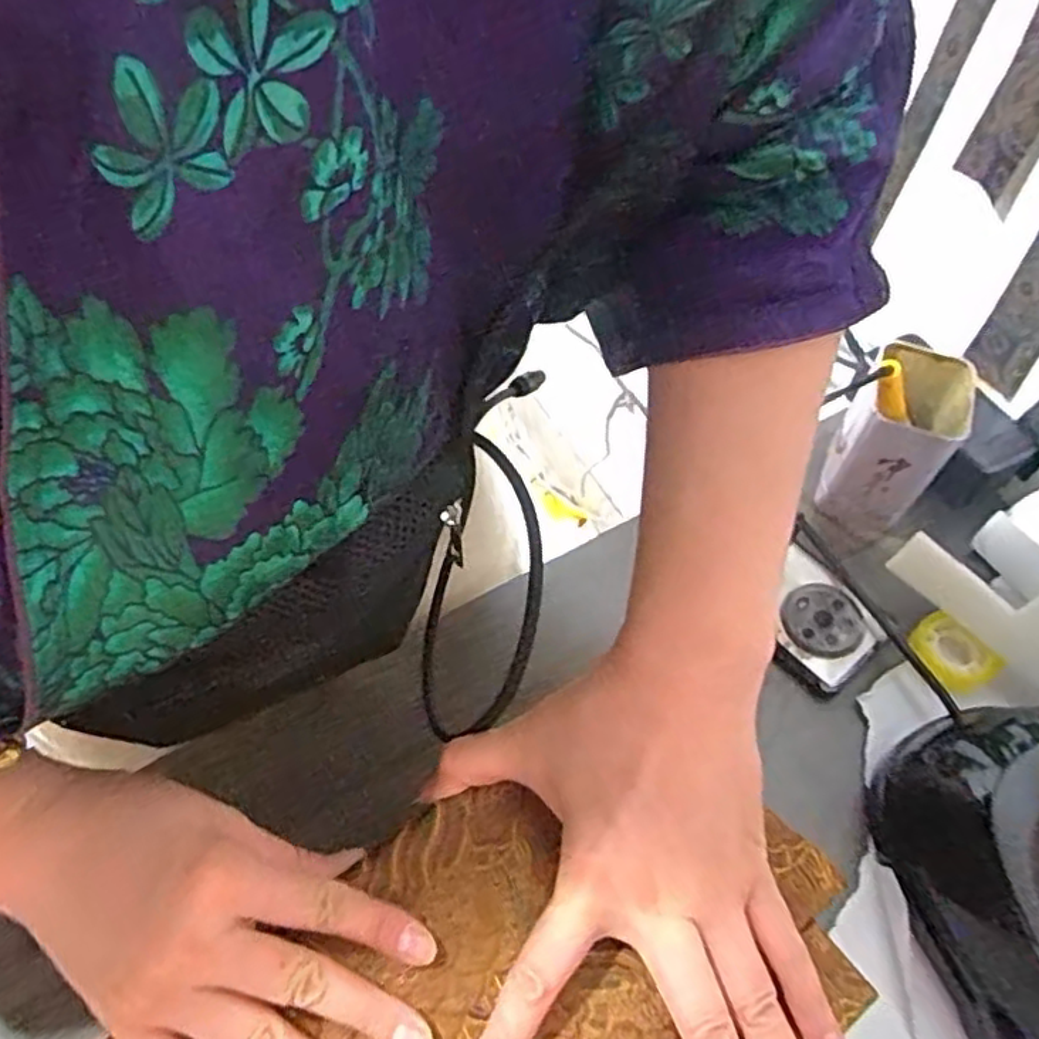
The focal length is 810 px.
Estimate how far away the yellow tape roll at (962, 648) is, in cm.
53.2
